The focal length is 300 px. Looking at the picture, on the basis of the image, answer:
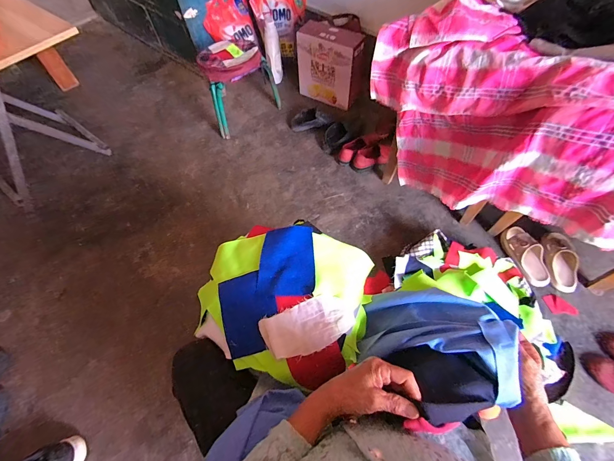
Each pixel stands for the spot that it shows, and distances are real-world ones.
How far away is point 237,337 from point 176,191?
0.917 m

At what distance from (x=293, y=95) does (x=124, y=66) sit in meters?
1.067

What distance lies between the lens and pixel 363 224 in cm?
116.6

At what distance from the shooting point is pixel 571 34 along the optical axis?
2.427 feet

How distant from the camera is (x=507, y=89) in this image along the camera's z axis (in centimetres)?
73.2

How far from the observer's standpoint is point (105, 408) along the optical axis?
0.868 meters

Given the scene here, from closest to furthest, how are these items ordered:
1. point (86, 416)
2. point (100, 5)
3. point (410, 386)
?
1. point (410, 386)
2. point (86, 416)
3. point (100, 5)

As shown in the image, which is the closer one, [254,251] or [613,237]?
[254,251]

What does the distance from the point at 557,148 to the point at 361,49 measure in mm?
880

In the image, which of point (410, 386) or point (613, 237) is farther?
point (613, 237)

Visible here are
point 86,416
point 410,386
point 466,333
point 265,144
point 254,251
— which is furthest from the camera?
point 265,144

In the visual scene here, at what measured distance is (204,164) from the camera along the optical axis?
134.3 cm

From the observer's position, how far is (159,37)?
1686 millimetres

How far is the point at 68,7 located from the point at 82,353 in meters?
2.124

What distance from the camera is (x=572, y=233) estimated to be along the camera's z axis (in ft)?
2.521

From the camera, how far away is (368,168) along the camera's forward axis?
1273 millimetres

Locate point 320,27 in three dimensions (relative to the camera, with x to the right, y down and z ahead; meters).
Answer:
(0.058, -0.893, 1.305)

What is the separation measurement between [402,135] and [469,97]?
0.851 ft

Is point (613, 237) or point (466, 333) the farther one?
point (613, 237)

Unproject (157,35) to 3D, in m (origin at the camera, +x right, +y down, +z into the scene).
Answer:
(-0.847, -1.107, 1.681)

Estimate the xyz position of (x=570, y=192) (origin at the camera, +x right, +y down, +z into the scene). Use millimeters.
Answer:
(632, -90, 710)

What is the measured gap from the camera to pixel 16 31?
94.8 centimetres

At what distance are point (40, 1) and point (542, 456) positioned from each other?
2834 mm
